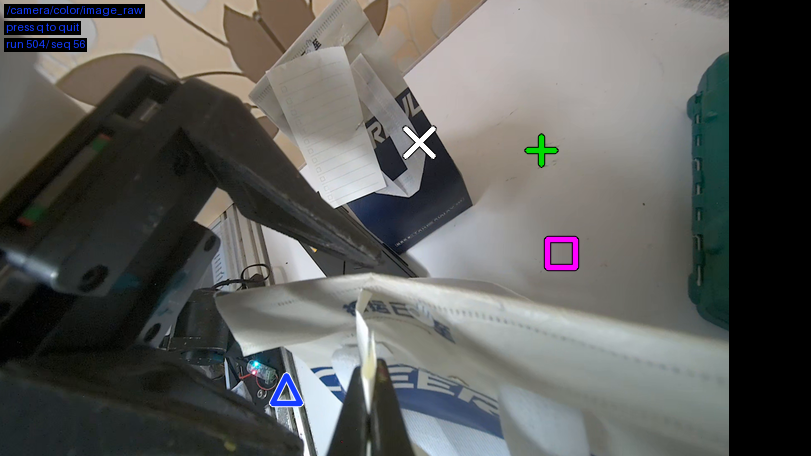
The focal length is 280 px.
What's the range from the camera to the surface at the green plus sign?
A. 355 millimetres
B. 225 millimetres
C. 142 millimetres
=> A.
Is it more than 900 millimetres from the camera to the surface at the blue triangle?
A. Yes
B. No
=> B.
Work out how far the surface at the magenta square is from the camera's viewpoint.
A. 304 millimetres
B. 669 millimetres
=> A.
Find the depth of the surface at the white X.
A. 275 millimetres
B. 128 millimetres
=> A.
